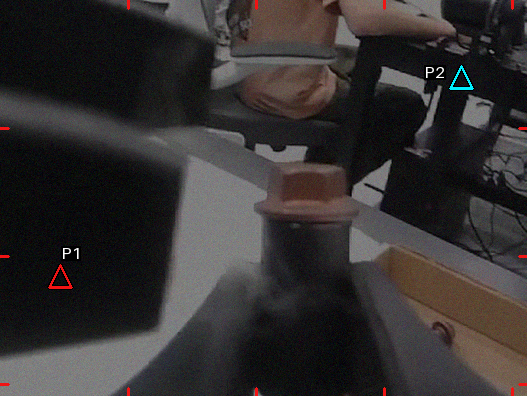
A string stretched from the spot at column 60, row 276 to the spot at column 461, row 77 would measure 130.1 centimeters.
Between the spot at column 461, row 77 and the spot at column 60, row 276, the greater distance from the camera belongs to the spot at column 461, row 77.
